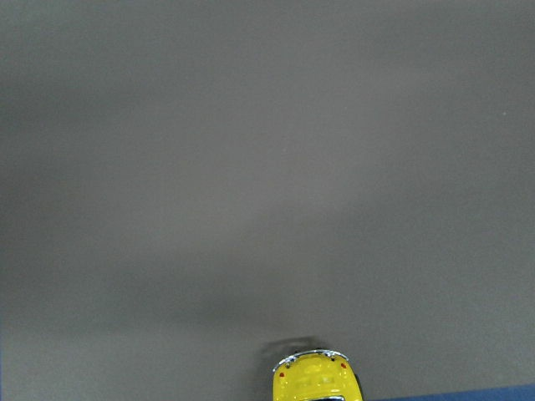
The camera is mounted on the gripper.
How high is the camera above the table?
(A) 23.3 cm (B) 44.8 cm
A
